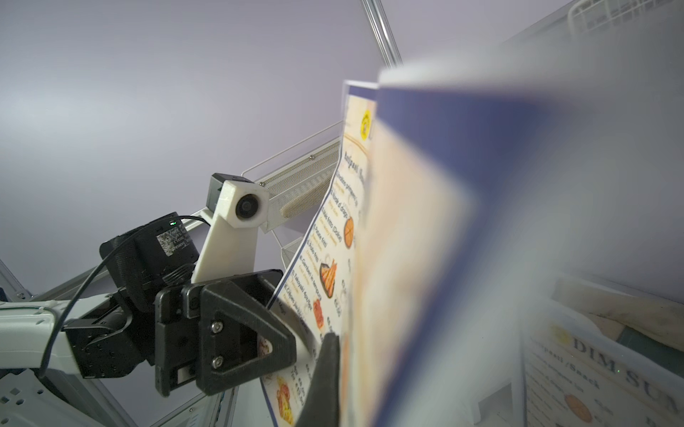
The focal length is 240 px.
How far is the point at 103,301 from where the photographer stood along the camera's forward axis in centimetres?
25.5

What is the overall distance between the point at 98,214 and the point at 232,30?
50.1cm

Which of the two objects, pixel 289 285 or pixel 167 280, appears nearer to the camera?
pixel 289 285

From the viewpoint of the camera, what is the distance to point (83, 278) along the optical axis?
0.541 m

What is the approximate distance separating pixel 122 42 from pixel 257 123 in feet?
1.029

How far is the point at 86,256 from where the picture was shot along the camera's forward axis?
0.544 meters

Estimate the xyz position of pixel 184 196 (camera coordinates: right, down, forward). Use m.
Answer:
(-0.369, -0.026, 0.576)

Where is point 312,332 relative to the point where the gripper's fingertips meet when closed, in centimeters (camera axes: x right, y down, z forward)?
(-1.5, 1.7, 4.5)

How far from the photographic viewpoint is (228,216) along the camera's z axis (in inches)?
6.98

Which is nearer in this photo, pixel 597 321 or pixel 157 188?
pixel 597 321

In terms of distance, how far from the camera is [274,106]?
0.602m

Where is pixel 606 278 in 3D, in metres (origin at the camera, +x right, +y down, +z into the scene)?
(0.458, 0.111, 0.407)

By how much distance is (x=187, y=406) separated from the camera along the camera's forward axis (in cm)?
62.1

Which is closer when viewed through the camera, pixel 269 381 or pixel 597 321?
pixel 269 381

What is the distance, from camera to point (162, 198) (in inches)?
22.29

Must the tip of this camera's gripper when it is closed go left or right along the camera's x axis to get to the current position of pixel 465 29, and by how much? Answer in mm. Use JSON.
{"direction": "right", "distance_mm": 238}

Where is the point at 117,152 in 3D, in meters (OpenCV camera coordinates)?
(-0.497, -0.118, 0.539)

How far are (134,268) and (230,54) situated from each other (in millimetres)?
535

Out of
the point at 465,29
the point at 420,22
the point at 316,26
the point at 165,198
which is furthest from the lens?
the point at 316,26

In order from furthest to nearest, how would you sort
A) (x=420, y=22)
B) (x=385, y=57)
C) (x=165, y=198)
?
(x=385, y=57), (x=165, y=198), (x=420, y=22)

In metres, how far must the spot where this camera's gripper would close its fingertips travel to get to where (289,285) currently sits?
0.069

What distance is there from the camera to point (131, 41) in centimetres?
52.4

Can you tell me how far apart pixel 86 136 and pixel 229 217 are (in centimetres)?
60.3

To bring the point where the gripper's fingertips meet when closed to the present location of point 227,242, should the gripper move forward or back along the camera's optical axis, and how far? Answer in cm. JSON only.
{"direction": "forward", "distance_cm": 9.6}

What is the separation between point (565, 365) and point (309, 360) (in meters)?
0.187

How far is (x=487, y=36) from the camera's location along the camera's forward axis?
0.413 m

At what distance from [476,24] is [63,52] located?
823mm
